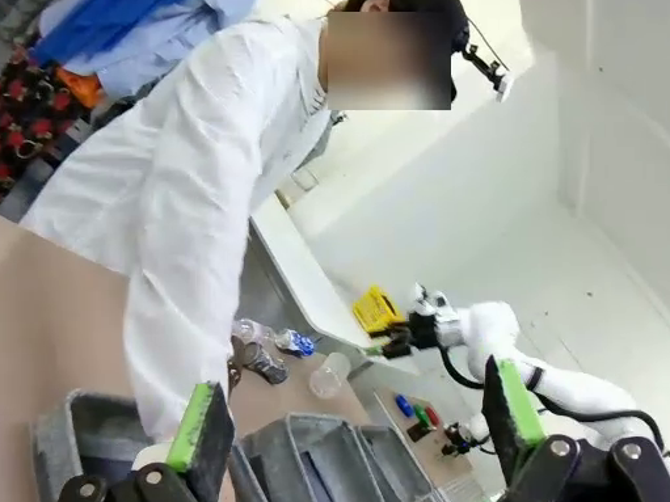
Query: am i right that the point at (529, 16) is further from camera than the point at (654, 43)
(Y/N)
Result: Y.
Query: Okay, the point at (21, 160) versus the point at (443, 456): which one's closer to the camera?
Result: The point at (21, 160).
Query: Is the point at (332, 380) located more distant from the camera compared to the point at (338, 431)? (Y/N)
Result: Y.
Query: Please report the distance between the lens and the point at (585, 303). Roughly is fine.
Result: 321 cm.
Query: How far would I have to move to get from the point at (338, 431) to the point at (21, 160) in a straight line? Roughly is fine.
Result: 108 cm.
Query: Next, the distance between the point at (443, 456) and the point at (585, 303). Roughly is fine.
Result: 170 cm.
